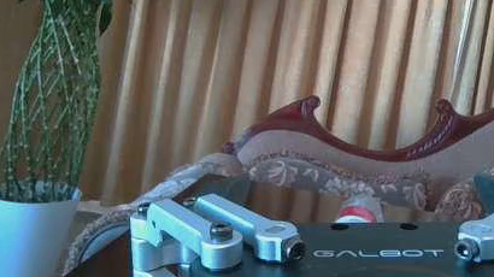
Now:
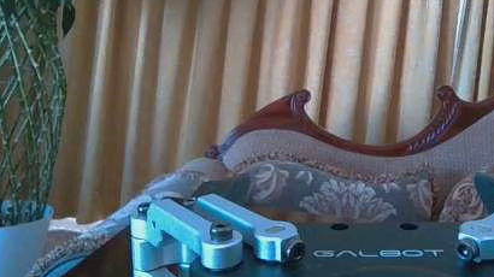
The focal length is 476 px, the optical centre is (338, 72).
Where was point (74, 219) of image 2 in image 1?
[98, 202]
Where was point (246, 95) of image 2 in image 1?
[261, 98]
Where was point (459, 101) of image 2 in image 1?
[456, 114]
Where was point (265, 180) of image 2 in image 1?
[276, 174]
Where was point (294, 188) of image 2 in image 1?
[302, 184]
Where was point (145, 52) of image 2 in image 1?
[169, 53]
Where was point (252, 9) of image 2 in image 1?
[270, 19]
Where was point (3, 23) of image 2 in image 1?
[50, 21]
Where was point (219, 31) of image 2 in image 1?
[238, 38]
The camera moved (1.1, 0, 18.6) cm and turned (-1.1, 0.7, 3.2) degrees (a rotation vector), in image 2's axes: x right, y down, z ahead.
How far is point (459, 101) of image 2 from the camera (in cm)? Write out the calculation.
In image 1: (456, 114)
Lens distortion: small
Without the rotation = (456, 114) rotated by (1.1, -0.7, -3.2) degrees = (452, 98)
Disparity in x = 452 − 459 = -7 px, too small to triangulate
Depth ≈ 186.5 cm
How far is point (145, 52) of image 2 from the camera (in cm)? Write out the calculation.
In image 1: (169, 53)
Lens distortion: small
Without the rotation = (169, 53) rotated by (1.1, -0.7, -3.2) degrees = (161, 53)
Disparity in x = 161 − 145 = 16 px
Pixels from centre = 161 − 338 = -177 px
Depth = (focal length × move right − pixels from centre × move ahead) ÷ disparity = (476 × 1.1 − (-177) × 18.6) ÷ 16 = (523.6 − (-3292.2)) ÷ 16 = 3815.8 ÷ 16 = 238.5 cm
